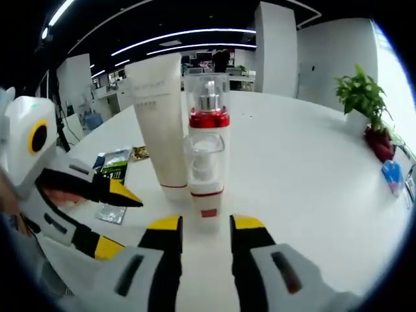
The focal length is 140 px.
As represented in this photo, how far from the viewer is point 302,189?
0.19 m

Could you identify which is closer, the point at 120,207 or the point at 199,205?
the point at 199,205

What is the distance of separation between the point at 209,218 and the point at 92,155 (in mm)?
400

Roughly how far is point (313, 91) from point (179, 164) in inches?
119.80

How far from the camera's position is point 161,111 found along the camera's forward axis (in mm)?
117

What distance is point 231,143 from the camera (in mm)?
319

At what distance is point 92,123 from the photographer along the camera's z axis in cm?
239.6

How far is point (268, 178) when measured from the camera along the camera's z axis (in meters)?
0.22

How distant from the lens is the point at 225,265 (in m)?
0.11

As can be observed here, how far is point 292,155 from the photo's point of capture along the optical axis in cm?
27.1

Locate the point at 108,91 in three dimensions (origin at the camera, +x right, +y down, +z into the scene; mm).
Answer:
(-2522, -1612, 2530)

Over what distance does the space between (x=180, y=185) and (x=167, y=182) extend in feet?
0.06

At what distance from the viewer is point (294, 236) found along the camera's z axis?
0.13 meters

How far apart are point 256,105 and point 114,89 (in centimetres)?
349.2

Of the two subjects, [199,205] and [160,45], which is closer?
[199,205]

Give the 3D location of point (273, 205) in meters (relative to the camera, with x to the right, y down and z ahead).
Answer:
(0.098, 0.075, 0.175)

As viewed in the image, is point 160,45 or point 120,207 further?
point 160,45
